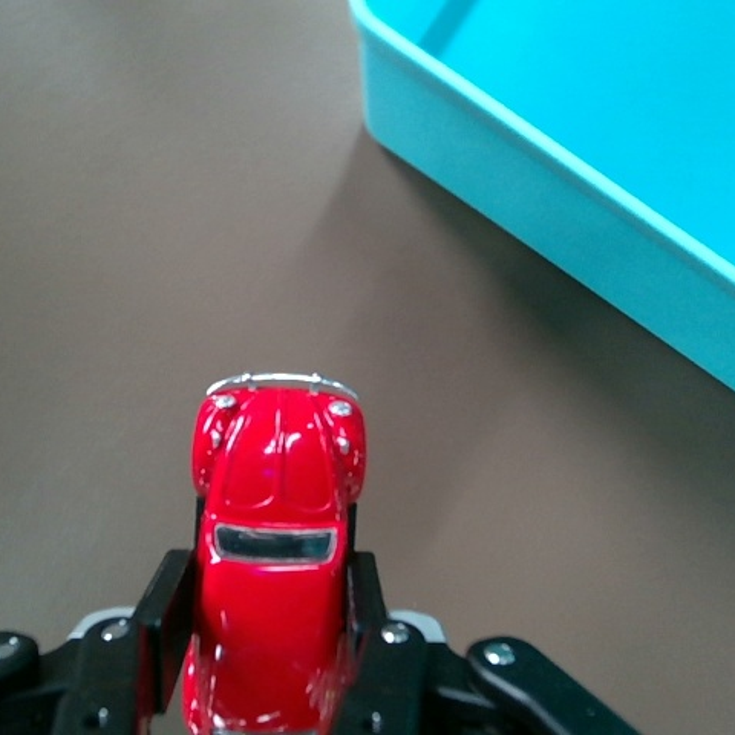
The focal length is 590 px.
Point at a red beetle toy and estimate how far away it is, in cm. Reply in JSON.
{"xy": [274, 552], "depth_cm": 13.7}
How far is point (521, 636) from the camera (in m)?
0.284
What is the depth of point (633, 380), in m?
0.287
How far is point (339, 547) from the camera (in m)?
0.139
